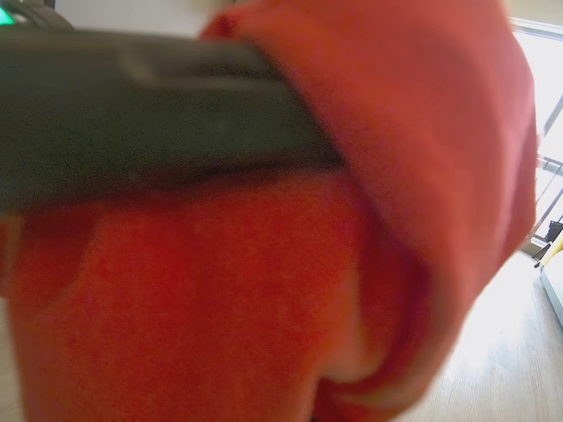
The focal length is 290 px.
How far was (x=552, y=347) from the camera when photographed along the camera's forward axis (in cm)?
122.3

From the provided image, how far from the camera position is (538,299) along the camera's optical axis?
167.4cm

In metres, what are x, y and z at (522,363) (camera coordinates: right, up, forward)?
(0.906, -0.574, 1.065)

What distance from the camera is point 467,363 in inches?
38.43

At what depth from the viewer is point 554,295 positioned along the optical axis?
158.2cm

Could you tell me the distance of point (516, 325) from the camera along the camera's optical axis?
1312 mm

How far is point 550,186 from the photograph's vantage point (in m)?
2.73

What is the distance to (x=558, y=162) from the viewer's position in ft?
8.84

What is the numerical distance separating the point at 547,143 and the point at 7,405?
3901mm

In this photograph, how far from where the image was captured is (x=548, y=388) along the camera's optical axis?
97.3 cm

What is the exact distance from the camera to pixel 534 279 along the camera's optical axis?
1.96m

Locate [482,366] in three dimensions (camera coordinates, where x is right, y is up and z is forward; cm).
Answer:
(69.4, -53.5, 98.5)

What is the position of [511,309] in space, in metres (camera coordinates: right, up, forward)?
(1.162, -0.498, 1.447)
